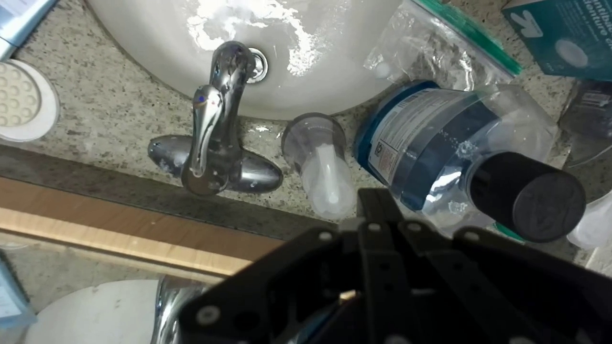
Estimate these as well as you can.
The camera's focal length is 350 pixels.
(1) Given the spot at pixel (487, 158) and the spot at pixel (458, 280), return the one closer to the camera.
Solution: the spot at pixel (458, 280)
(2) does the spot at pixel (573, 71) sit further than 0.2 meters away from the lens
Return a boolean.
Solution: true
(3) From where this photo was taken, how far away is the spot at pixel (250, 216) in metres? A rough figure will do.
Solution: roughly 0.41 meters
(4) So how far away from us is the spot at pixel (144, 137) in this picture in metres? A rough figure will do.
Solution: roughly 0.41 meters
